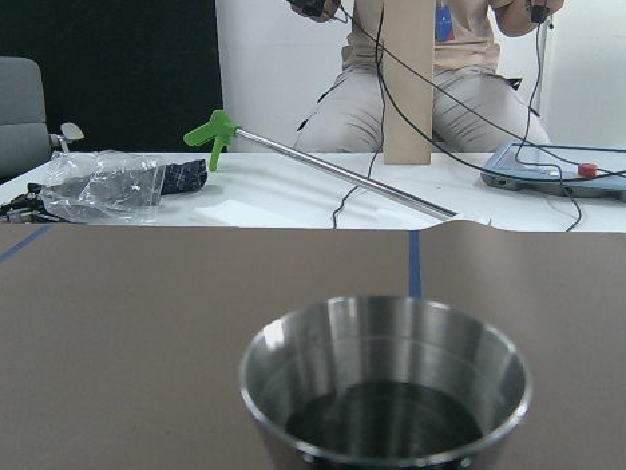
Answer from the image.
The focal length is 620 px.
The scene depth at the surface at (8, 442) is 45.3 cm.
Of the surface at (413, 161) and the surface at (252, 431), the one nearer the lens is the surface at (252, 431).
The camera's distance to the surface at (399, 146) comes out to 128.1 cm.
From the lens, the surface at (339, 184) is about 120.5 cm away.
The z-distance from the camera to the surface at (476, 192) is 111.8 cm.
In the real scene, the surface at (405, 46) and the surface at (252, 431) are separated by 89.4 cm, point to point.
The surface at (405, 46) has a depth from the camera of 116.8 cm.
